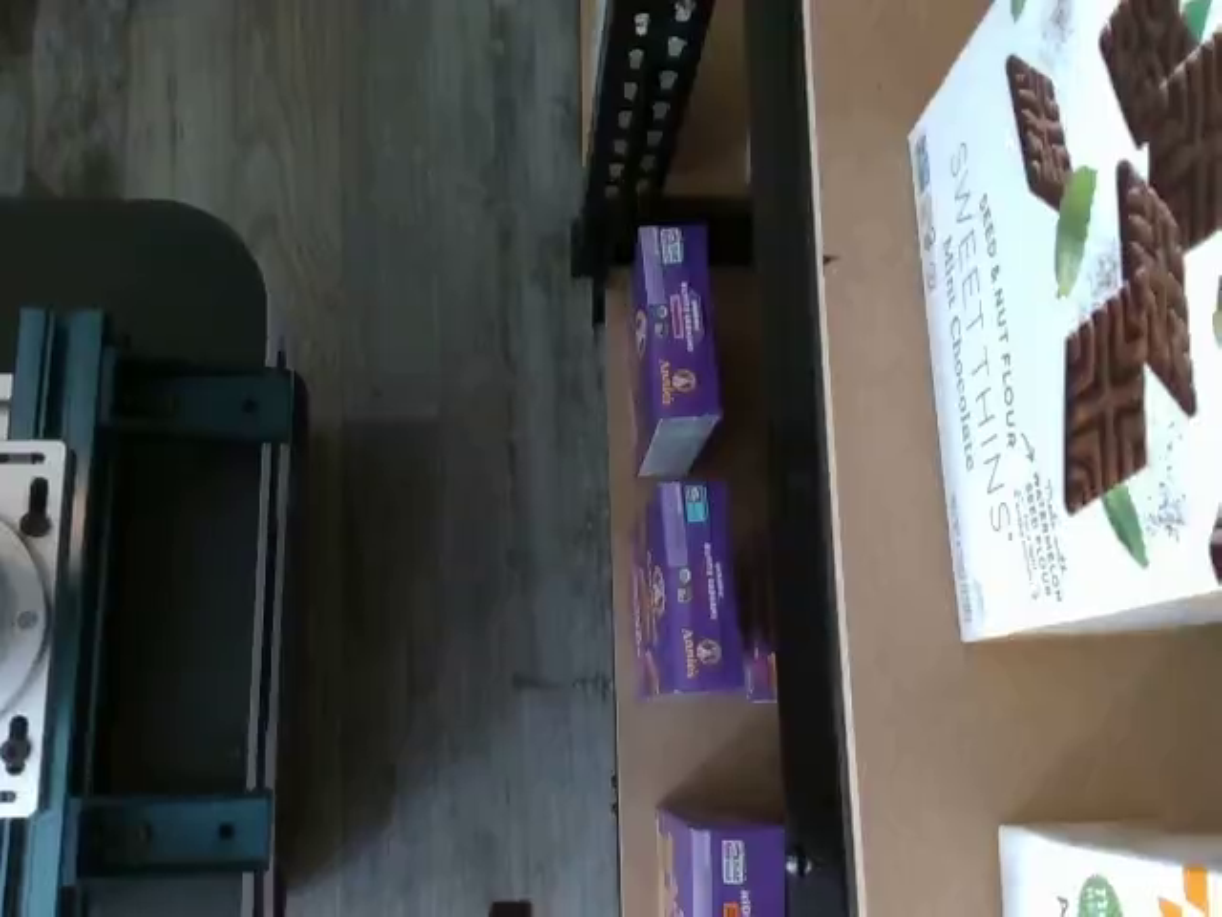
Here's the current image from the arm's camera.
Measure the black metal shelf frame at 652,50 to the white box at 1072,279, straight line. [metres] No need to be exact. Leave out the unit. 0.54
